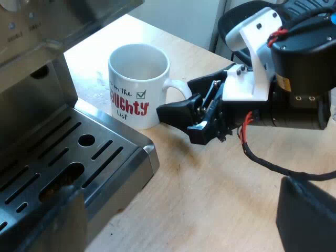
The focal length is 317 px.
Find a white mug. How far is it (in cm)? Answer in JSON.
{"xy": [137, 84], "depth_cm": 39.1}
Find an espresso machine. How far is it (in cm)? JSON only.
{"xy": [37, 100], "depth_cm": 35.1}
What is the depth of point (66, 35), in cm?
19.2
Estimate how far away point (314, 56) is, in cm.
25.6
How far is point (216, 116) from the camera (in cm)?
34.9
